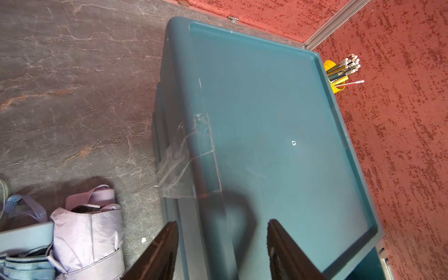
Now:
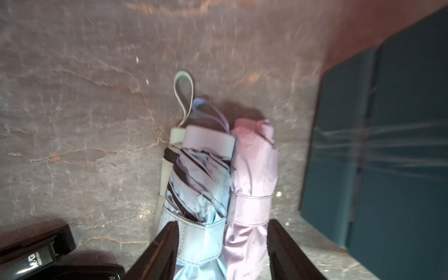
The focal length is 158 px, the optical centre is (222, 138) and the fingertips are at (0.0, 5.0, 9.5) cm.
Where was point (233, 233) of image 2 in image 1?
out of view
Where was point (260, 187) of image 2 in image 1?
[88, 255]
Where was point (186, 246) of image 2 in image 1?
out of view
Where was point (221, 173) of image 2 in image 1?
[22, 270]
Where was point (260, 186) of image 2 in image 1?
[88, 254]
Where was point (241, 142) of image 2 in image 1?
[56, 224]
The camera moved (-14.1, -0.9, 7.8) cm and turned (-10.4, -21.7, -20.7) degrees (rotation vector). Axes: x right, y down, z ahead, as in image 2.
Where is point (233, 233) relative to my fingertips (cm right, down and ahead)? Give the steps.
Same point in image 1: out of view, so can't triangulate
Depth ≈ 16.3 cm
Right of the camera ≈ 1.2 cm
Down from the camera ≈ 9.2 cm
From the fingertips = (right, down, depth) − fingertips = (1.2, 9.2, 16.3) − (0.0, 5.0, 9.5) = (1.2, 4.2, 6.8) cm
Between the fingers? no
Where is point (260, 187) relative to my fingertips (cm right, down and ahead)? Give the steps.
Same point in image 1: (88, 255)
Lens distortion: small
With the camera's turn undone = (88, 255) rotated by (10.4, 21.7, 20.7) degrees = (156, 168)
Disparity in x = 156 − 260 = -104 px
Pixels from centre = 156 − 222 = -66 px
Depth = (focal length × move right − pixels from centre × move ahead) ÷ disparity = (158 × (-14.1) − (-66) × 7.8) ÷ (-104) = (-2227.8 − (-514.8)) ÷ (-104) = -1713 ÷ (-104) = 16.5 cm
Right of the camera ≈ 4.0 cm
Down from the camera ≈ 4.8 cm
From the fingertips = (right, down, depth) − fingertips = (4.0, 4.8, 16.5) − (0.0, 5.0, 9.5) = (4.0, -0.2, 7.0) cm
Between the fingers? no
